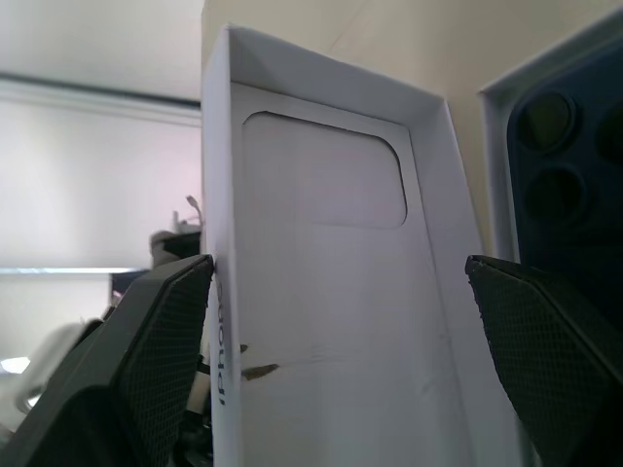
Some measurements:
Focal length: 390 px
- distance from the surface at (610, 42) to the surface at (460, 400)? Measure in centimetres.
= 9.9
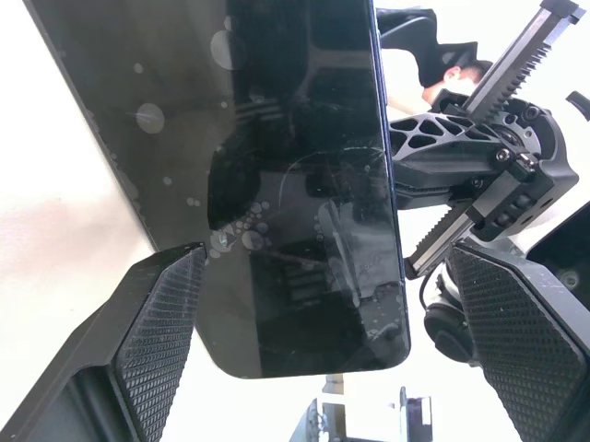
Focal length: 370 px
- distance from the surface at (189, 337) to the surface at (168, 410)? Measure in centimetres.
= 1.7
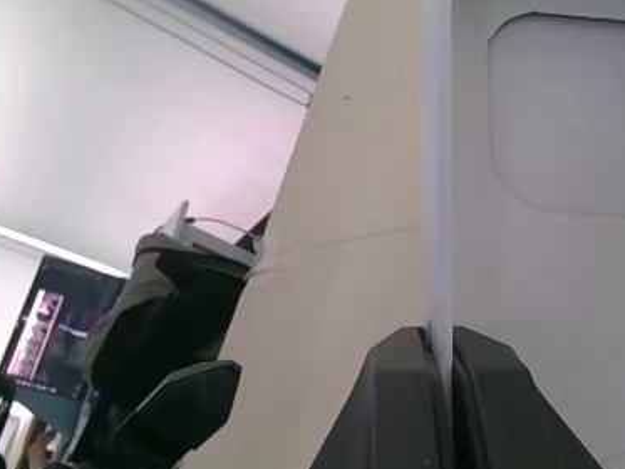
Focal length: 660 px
- distance from the surface at (146, 446) to the surface at (577, 44)? Measure in centimetres.
= 21.3
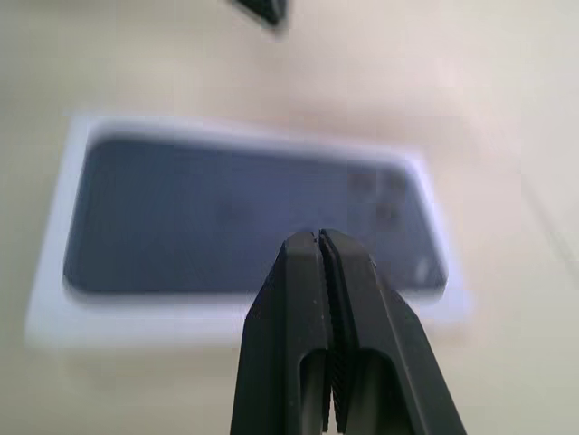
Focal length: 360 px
- distance from the surface at (309, 296) to the surface at (384, 323)? Measure in centimetres.
= 1.4
